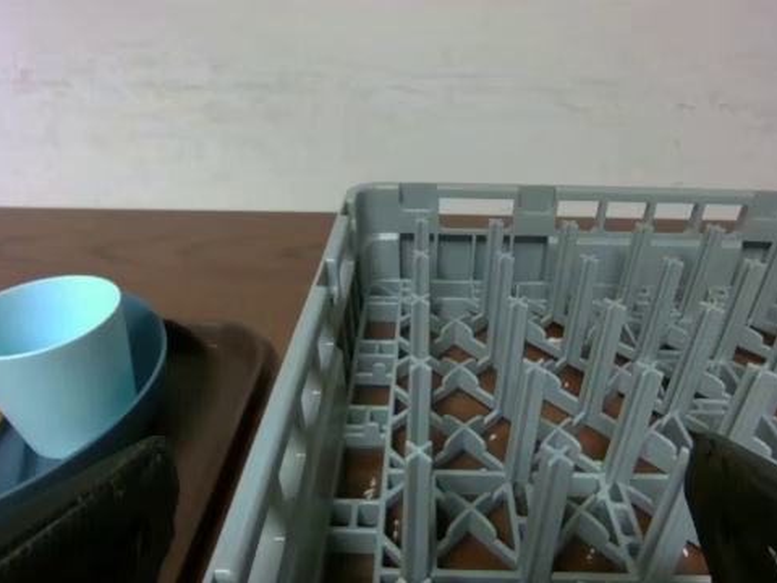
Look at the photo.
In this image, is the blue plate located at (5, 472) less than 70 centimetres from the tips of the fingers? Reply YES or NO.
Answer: YES
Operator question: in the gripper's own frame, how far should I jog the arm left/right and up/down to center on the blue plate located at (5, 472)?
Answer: left by 22.9 centimetres, down by 13.9 centimetres
